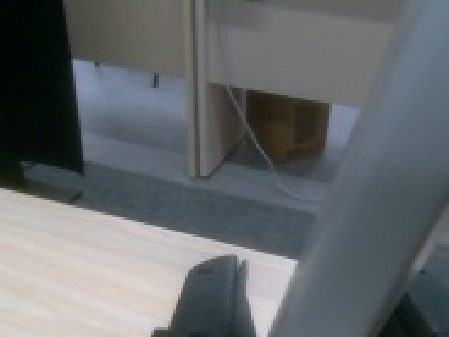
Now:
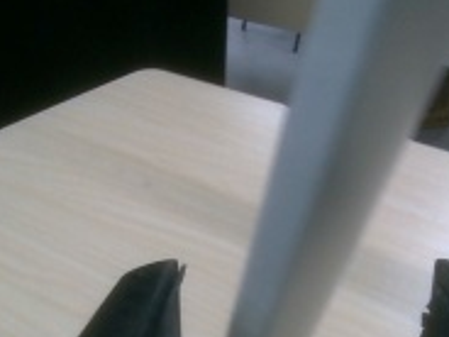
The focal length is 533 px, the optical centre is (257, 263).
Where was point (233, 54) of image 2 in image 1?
[86, 95]
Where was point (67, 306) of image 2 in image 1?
out of view
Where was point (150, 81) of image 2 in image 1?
out of view
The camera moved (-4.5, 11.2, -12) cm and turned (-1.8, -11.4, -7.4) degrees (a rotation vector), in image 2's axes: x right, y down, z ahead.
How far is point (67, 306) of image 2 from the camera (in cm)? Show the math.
In image 1: out of view, so can't triangulate
Depth by eye ≈ 33.8 cm
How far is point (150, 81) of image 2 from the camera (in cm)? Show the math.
In image 1: out of view, so can't triangulate
Depth by eye ≈ 61.6 cm
